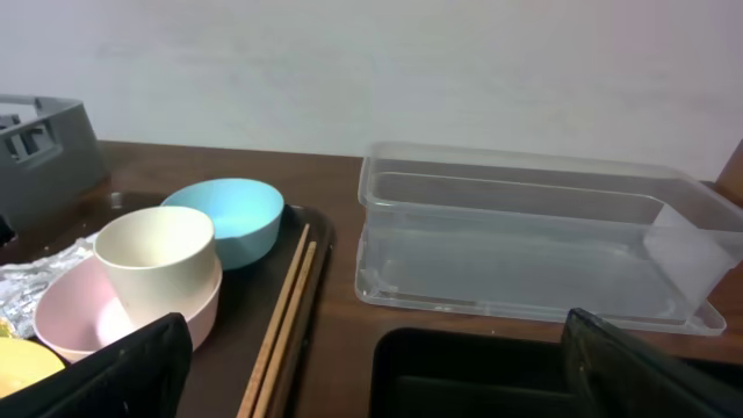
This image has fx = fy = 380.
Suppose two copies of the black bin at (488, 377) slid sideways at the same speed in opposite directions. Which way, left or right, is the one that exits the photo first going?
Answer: right
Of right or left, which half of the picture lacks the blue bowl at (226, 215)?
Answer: right
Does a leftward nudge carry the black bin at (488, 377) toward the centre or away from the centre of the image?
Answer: toward the centre
